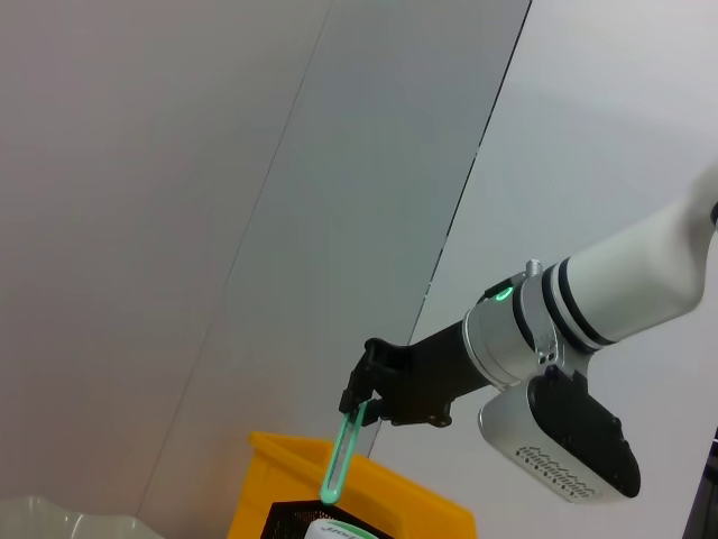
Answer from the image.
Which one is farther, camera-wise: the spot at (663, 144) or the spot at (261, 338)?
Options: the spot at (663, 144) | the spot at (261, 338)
the spot at (663, 144)
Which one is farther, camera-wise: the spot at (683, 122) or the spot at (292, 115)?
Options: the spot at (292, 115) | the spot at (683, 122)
the spot at (683, 122)
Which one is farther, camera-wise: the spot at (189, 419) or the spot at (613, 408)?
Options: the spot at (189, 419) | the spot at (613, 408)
the spot at (613, 408)
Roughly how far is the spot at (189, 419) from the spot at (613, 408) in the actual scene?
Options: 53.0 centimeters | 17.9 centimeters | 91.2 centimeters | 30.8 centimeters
53.0 centimeters
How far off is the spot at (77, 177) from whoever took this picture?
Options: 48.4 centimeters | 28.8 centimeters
48.4 centimeters
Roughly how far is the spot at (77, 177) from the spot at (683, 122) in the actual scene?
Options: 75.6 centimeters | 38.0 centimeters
75.6 centimeters
